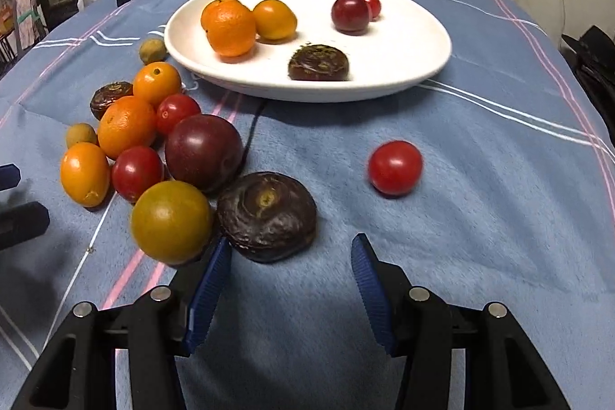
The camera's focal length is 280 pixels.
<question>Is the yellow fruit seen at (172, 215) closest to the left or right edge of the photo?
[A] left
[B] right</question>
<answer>A</answer>
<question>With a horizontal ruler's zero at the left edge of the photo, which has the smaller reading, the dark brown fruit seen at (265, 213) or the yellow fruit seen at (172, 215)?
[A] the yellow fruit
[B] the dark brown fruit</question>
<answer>A</answer>
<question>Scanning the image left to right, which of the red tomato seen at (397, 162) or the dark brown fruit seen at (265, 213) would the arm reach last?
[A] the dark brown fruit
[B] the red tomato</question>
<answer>B</answer>
